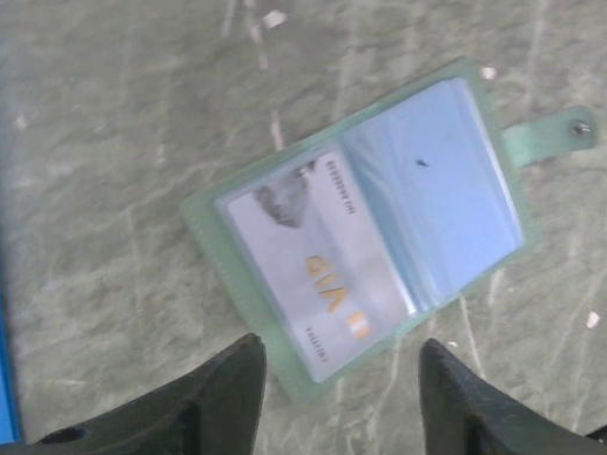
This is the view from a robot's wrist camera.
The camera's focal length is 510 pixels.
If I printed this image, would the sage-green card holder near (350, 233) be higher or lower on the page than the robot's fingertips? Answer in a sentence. In the image, the sage-green card holder near (350, 233) appears higher than the robot's fingertips.
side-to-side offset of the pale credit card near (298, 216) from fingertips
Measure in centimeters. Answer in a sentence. The off-center distance of the pale credit card from the gripper centerline is 2.2 cm left.
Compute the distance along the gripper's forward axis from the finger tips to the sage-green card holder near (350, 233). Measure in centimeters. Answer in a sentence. Depth-wise, along the approach, the sage-green card holder lies in front of the fingers by 8.3 cm.
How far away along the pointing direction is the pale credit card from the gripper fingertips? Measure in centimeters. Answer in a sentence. For the fingertips to be even with the pale credit card, the arm must advance 8.0 cm.
